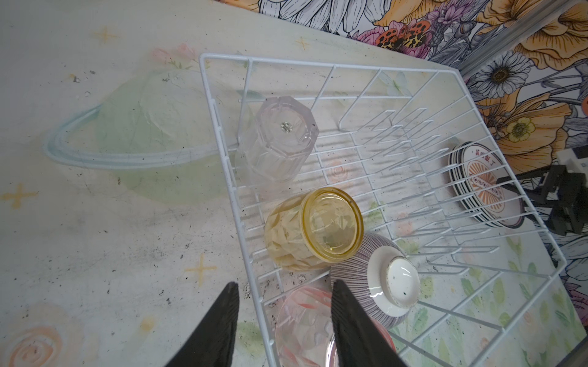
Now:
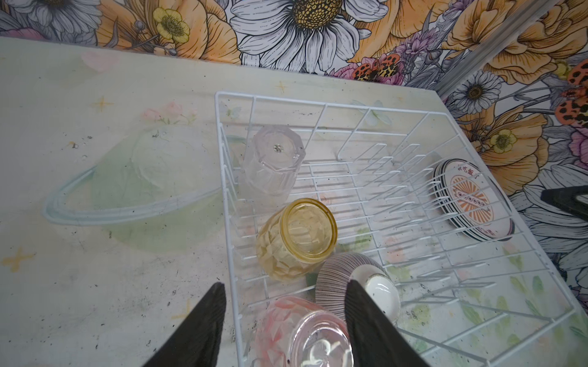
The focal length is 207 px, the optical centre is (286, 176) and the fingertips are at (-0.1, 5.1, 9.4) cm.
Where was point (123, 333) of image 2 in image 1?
[136, 281]
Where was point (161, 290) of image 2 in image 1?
[174, 242]
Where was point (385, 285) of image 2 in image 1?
[406, 268]
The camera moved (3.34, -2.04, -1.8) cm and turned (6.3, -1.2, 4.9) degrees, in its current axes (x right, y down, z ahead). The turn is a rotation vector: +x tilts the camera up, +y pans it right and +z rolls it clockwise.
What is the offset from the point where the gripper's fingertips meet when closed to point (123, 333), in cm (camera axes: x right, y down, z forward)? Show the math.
Match in image 1: (136, 281)
Lens distortion: small
Without the rotation = (136, 281) rotated by (-6.3, 1.2, -4.9) degrees = (143, 323)
Parallax in x = 143 - 123 = 20 px
Pixels from centre = 143 - 286 = -143 px
Depth = (focal length * move right - pixels from centre * move ahead) / parallax = (207 * 3.34 - (-143) * (-1.8)) / 20 = (691.38 - 257.4) / 20 = 433.98 / 20 = 21.7 cm
Right of the camera ≈ -17.1 cm
Down from the camera ≈ 15.5 cm
Offset = (right, down, depth) - fingertips = (-17.1, 15.5, 21.7) - (-0.1, 5.1, 9.4) = (-17.0, 10.4, 12.3) cm
Between the fingers? no
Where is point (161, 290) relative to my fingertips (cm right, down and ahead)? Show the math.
Match in image 1: (174, 242)
Lens distortion: small
Without the rotation = (174, 242) rotated by (-6.3, 1.2, -4.9) degrees = (182, 277)
Parallax in x = 182 - 161 = 21 px
Pixels from centre = 182 - 286 = -104 px
Depth = (focal length * move right - pixels from centre * move ahead) / parallax = (207 * 3.34 - (-104) * (-1.8)) / 21 = (691.38 - 187.2) / 21 = 504.18 / 21 = 24.0 cm
Right of the camera ≈ -14.5 cm
Down from the camera ≈ 12.4 cm
Offset = (right, down, depth) - fingertips = (-14.5, 12.4, 24.0) - (-0.1, 5.1, 9.4) = (-14.4, 7.3, 14.6) cm
Between the fingers? no
